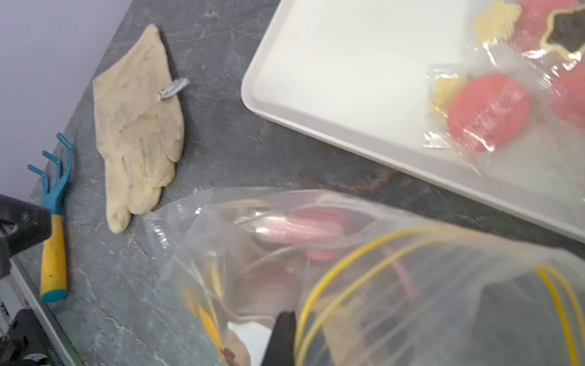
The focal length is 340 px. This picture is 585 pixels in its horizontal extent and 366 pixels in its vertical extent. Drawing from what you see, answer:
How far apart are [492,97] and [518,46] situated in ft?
0.135

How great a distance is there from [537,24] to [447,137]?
8.8 centimetres

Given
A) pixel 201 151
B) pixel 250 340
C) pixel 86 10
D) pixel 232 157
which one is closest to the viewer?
pixel 250 340

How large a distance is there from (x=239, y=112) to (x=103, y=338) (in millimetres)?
254

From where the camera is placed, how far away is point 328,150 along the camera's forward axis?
291 mm

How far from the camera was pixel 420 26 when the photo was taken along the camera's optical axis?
26.9cm

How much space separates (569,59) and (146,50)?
0.465m

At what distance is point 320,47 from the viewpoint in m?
0.313

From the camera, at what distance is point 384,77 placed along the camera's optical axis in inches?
10.82

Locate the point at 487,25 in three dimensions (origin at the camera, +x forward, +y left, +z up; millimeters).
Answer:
(237, -141, 106)

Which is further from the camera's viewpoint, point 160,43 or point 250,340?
point 160,43

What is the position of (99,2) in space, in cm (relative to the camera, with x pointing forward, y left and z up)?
(53.1, 31.7, 27.6)

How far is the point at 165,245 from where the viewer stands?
0.347 m

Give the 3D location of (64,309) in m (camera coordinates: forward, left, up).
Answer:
(0.411, 0.262, -0.132)

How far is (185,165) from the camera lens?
1.220 ft

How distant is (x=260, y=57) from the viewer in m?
0.328

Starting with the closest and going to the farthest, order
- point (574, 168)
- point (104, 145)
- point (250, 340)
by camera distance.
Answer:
1. point (250, 340)
2. point (574, 168)
3. point (104, 145)

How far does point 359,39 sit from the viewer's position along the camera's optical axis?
294 mm

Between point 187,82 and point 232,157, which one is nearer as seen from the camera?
point 232,157

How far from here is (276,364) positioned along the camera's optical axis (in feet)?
0.250

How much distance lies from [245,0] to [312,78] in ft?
0.536

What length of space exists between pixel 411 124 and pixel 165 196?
0.859 ft

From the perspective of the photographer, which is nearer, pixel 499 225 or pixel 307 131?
pixel 499 225
